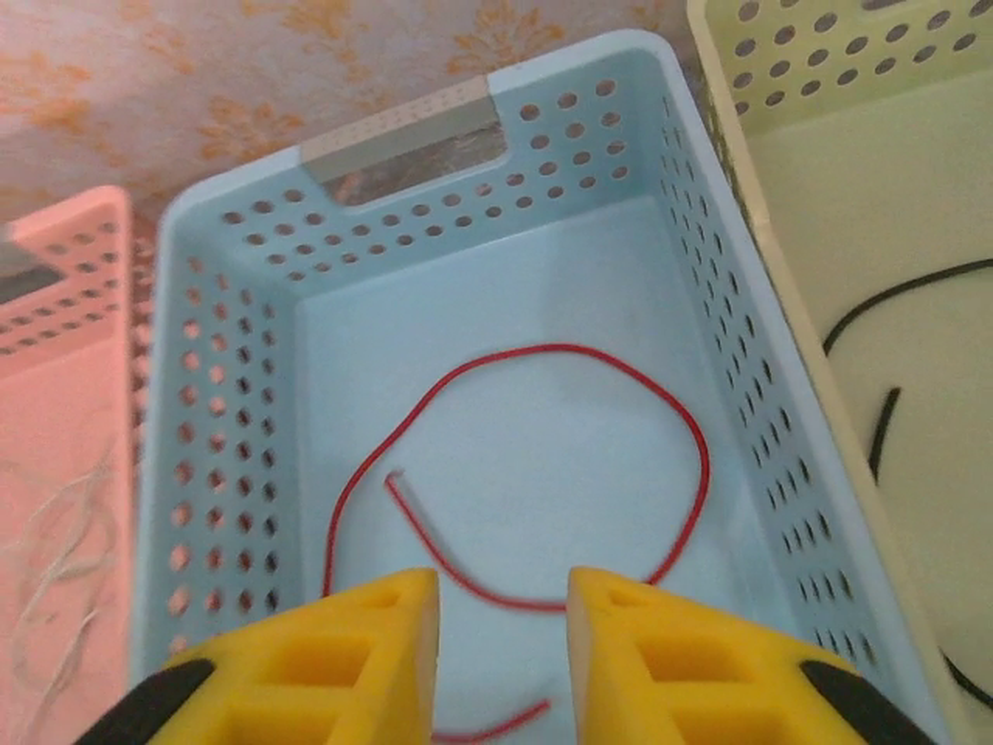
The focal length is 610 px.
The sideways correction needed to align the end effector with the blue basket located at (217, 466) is 11.1cm to the left.
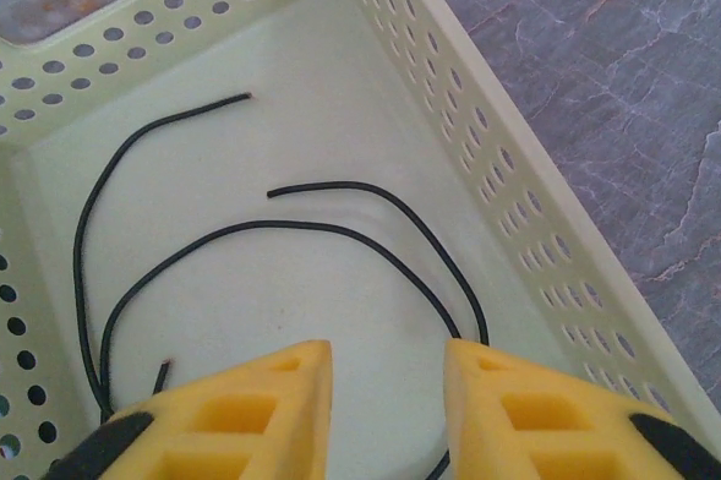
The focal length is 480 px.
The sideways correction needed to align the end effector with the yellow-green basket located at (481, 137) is 3.0cm to the right.
